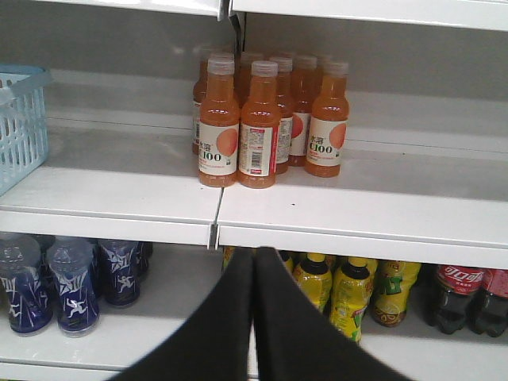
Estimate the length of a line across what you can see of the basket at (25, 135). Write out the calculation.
Actual size ≈ 17.8 cm
Opposite edges: (25, 66), (25, 175)
Size in the image = 175 − 66 = 109 px
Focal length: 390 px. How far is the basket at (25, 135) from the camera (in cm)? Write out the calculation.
Distance from the camera = focal length × actual size ÷ size in the image = 390 × 17.8 ÷ 109 = 63.7 cm
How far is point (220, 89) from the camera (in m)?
0.581
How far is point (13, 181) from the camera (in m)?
0.585
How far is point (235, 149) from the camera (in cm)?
62.2
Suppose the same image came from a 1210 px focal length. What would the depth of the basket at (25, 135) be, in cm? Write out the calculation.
Distance from the camera = focal length × actual size ÷ size in the image = 1210 × 17.8 ÷ 109 = 197.6 cm
